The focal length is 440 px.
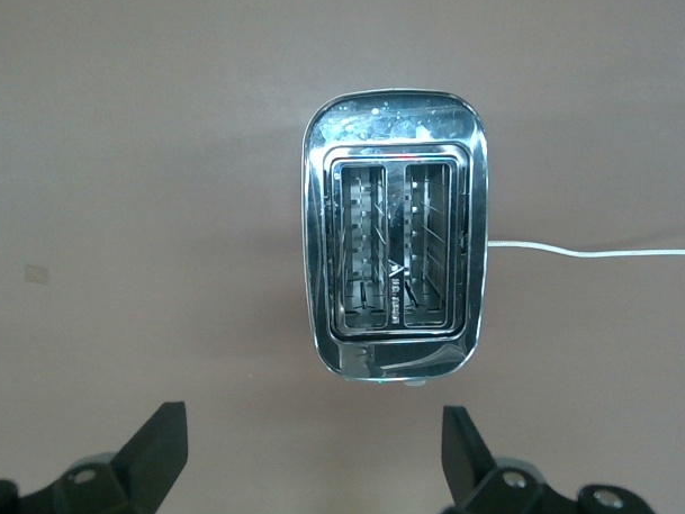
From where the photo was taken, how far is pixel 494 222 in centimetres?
54.4

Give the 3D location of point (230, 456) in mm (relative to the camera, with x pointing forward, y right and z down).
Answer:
(612, -158, 281)

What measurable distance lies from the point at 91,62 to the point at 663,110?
683mm

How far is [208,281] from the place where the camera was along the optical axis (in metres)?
0.562

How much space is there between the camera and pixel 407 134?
0.345m

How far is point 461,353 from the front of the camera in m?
0.387

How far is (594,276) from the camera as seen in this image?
1.825 ft

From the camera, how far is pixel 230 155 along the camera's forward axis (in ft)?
1.740

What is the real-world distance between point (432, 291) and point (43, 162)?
49.1 centimetres

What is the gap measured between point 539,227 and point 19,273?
2.188 ft

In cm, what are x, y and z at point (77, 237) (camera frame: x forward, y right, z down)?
(55.1, -33.6, -2.4)

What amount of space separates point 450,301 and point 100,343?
0.466m

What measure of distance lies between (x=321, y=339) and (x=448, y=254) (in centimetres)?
13.3

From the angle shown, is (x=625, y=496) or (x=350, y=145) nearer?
(x=625, y=496)

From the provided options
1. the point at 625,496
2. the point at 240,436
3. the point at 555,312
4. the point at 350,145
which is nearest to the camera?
the point at 625,496

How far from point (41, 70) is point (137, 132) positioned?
0.129m

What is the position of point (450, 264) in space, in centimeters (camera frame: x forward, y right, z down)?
(38.0, 9.5, 0.7)

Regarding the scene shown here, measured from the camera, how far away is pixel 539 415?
0.597m

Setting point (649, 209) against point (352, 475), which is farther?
point (352, 475)

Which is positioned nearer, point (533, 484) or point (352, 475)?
point (533, 484)

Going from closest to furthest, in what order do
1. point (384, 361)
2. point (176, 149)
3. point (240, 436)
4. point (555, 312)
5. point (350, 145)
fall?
point (350, 145)
point (384, 361)
point (176, 149)
point (555, 312)
point (240, 436)

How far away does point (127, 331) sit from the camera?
22.66 inches

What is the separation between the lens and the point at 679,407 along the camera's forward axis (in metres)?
0.593
